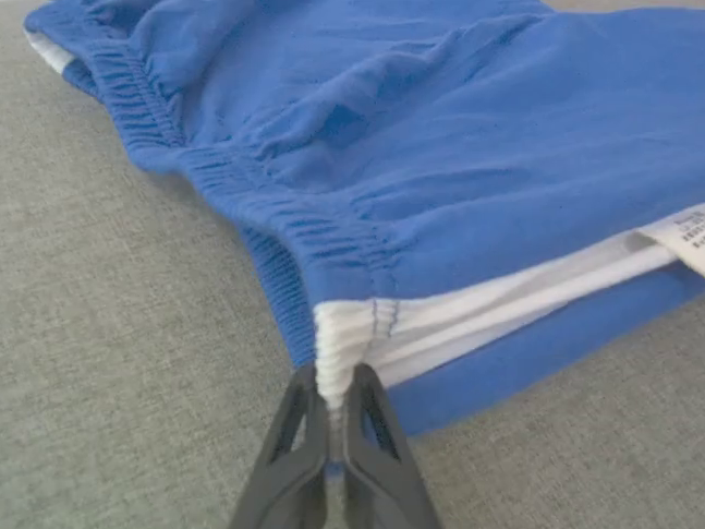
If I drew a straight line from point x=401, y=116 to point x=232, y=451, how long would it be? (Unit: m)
Approx. 0.136 metres.
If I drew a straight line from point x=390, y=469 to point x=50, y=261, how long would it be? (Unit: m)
Approx. 0.131 metres.
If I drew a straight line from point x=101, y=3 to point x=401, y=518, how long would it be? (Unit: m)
Approx. 0.211 metres.
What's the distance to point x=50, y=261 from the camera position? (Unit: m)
Approx. 0.159 metres.
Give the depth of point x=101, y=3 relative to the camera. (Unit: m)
Approx. 0.205 metres.
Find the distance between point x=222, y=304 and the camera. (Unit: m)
Approx. 0.156 metres.
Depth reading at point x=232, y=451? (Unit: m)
Approx. 0.128 metres.
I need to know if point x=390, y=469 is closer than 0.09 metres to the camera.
Yep.
